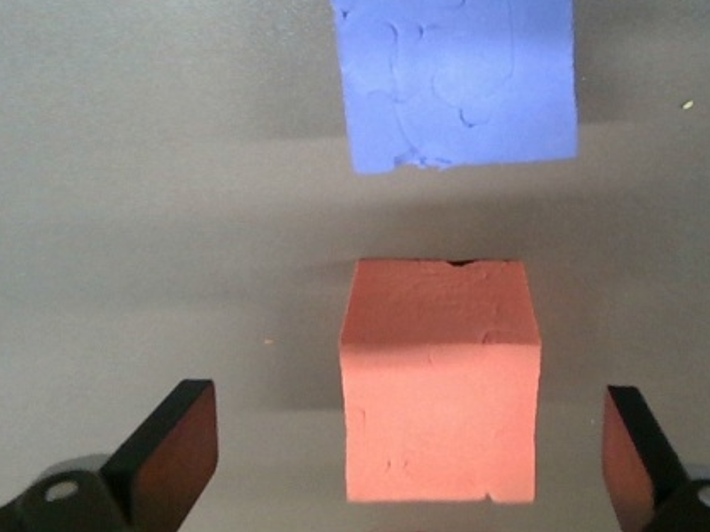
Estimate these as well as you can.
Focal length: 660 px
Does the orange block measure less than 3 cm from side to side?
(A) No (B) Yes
(A)
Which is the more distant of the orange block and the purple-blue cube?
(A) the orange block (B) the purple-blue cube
(A)
